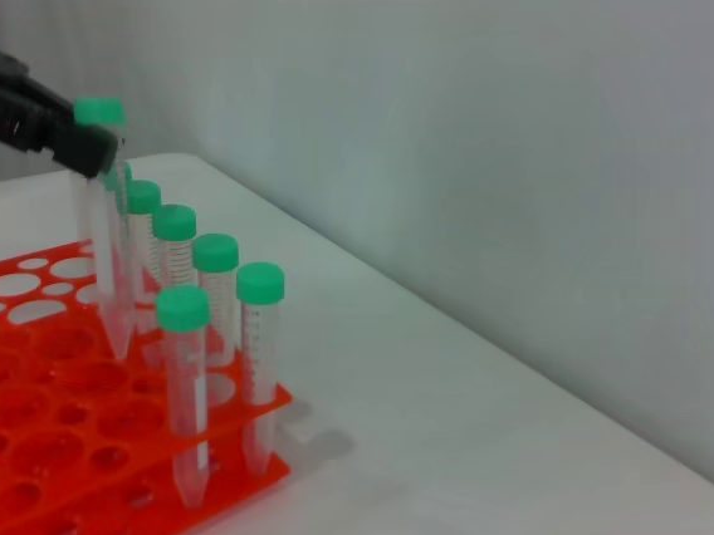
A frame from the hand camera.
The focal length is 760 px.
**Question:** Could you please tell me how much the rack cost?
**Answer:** Sorry, the photo can't show that.

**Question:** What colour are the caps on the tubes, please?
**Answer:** The caps on the tubes are green.

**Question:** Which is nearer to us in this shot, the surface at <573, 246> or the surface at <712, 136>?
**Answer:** the surface at <712, 136>

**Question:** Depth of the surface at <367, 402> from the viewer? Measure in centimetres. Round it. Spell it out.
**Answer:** forty-three centimetres

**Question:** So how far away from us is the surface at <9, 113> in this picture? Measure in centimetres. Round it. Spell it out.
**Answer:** twenty-eight centimetres

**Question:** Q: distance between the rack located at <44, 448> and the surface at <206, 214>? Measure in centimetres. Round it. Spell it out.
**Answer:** thirty-three centimetres

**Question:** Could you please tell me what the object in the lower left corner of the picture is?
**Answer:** It is a rack with round holes for holding tubes.

